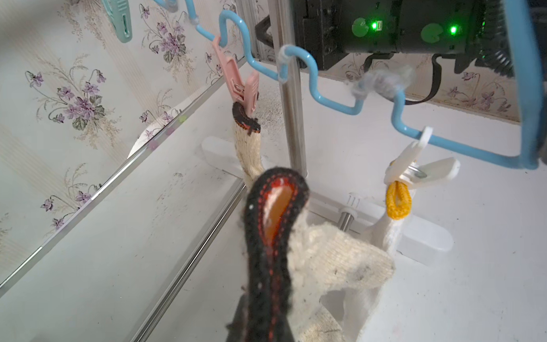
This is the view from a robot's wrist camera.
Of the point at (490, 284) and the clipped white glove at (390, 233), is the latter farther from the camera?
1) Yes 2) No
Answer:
2) No
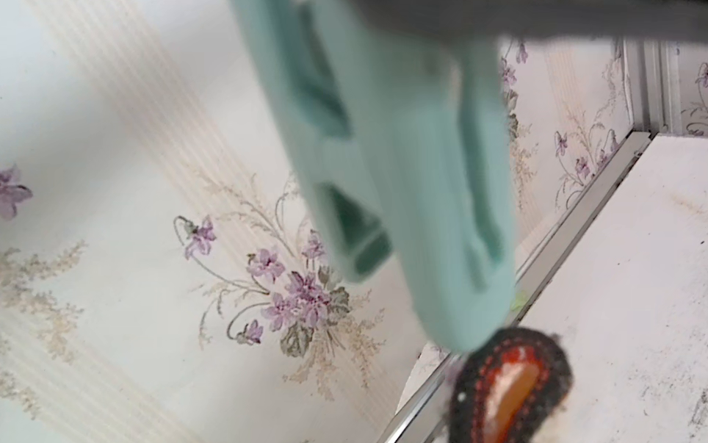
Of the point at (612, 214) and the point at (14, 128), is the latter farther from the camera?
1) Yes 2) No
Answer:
2) No
